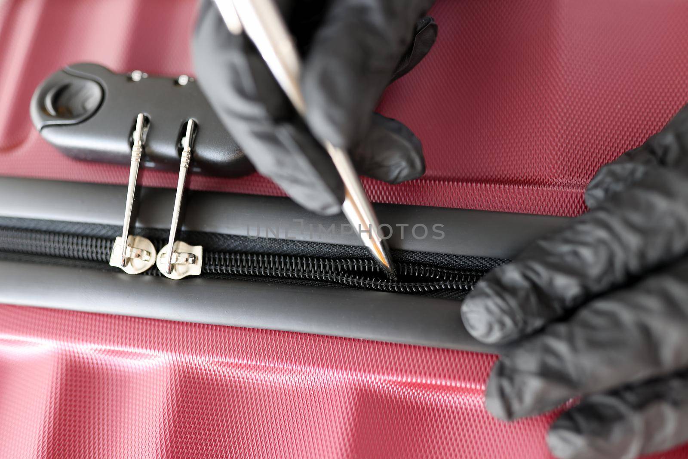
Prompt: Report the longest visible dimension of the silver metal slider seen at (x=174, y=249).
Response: About 4 cm.

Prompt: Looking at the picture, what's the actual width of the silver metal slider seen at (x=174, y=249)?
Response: About 1 cm.

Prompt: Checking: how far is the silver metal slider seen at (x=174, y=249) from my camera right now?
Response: Maybe 15 cm.

